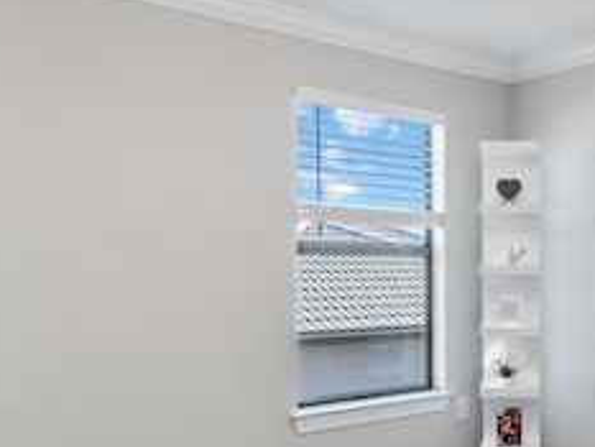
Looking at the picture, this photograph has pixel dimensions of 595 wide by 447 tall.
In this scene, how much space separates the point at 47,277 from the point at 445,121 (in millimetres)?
2073

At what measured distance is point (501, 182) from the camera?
380 centimetres

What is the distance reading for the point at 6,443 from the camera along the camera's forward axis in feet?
9.87

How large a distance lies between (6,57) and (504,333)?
2.38 metres

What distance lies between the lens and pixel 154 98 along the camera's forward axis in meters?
3.34

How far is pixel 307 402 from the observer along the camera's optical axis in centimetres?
370

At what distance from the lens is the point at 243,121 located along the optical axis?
353 centimetres

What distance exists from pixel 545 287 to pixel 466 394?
74 cm

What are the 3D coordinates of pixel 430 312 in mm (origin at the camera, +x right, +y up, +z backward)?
(735, -491, -4086)

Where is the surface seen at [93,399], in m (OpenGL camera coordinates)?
(-0.75, -0.69, -3.16)

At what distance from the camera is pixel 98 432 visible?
125 inches

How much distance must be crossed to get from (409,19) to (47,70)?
5.02ft

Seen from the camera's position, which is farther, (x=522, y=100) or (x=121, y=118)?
(x=522, y=100)

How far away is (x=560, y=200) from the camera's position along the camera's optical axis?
153 inches

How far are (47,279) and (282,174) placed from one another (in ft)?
3.50

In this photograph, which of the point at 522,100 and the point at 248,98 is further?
the point at 522,100

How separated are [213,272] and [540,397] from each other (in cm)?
173

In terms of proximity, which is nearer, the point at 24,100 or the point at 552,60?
the point at 24,100

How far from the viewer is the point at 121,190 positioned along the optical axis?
3259 millimetres

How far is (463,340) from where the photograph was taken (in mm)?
4042

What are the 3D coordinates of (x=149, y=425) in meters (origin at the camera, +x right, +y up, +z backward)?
(-0.57, -0.83, -3.25)
